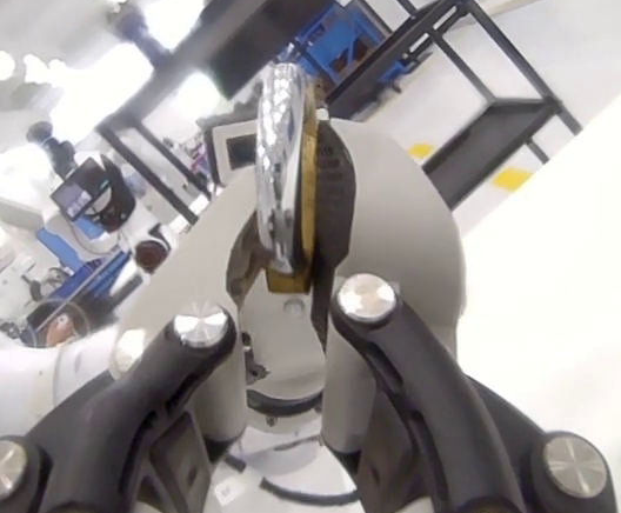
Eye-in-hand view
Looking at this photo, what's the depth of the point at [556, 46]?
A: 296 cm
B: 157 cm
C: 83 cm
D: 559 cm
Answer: A
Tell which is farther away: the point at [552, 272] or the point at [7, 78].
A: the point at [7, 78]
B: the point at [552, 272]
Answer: A
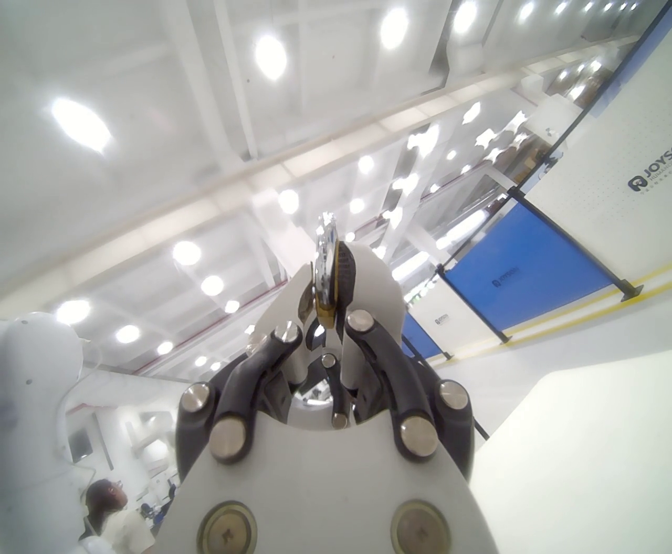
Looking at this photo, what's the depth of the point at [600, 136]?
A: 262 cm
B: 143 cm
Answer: B
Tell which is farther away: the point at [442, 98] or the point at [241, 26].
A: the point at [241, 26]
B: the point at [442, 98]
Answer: B
